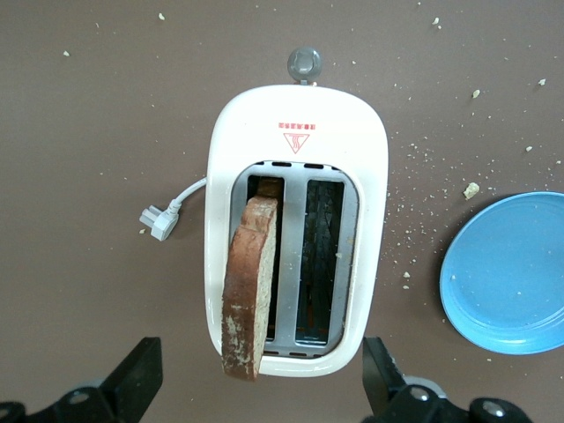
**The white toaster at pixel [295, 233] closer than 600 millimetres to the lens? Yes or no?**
yes

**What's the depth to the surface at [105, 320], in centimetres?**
44.9 centimetres

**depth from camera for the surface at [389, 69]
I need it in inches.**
14.4 inches

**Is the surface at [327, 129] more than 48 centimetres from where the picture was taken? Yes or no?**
no

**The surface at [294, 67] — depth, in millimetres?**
237 millimetres

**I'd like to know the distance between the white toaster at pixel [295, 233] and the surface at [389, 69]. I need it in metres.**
0.232 metres

